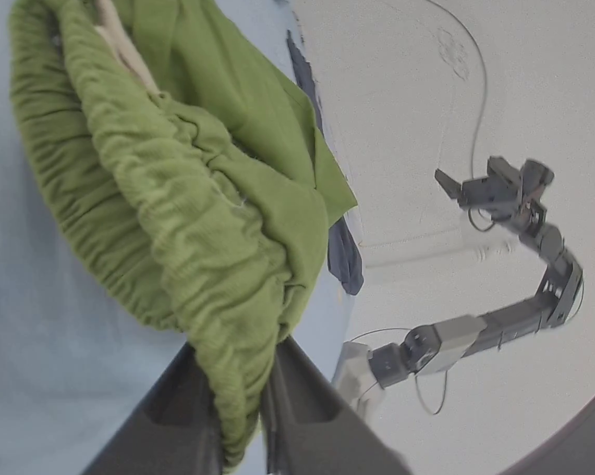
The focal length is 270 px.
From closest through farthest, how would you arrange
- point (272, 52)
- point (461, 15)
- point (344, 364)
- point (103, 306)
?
point (103, 306) < point (272, 52) < point (344, 364) < point (461, 15)

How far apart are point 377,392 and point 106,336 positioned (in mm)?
574

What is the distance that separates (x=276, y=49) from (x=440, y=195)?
74.5 cm

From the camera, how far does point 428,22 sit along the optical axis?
808 mm

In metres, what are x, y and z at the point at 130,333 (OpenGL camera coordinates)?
(-0.071, -0.046, -0.104)

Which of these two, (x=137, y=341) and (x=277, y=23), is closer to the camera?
(x=137, y=341)

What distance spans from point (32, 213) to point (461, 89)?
1.142 meters

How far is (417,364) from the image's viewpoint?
52.0 cm

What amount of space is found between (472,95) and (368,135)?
1.364ft

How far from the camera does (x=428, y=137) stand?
883mm

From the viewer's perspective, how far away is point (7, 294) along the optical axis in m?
0.056

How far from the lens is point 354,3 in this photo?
0.869 m

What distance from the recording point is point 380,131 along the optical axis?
92.5cm

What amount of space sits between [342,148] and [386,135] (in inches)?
6.54

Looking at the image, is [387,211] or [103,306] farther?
[387,211]

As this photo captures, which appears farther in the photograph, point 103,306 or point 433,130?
point 433,130

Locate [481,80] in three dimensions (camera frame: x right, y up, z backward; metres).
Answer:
(0.692, 0.514, -0.797)

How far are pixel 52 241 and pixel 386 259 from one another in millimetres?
993

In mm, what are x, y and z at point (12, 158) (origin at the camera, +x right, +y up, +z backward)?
(-97, 23, -58)

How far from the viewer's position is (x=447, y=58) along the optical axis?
32.11 inches

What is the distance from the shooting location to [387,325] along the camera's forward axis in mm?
997

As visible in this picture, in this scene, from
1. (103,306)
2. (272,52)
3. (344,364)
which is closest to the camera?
(103,306)

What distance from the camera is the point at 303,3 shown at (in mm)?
926
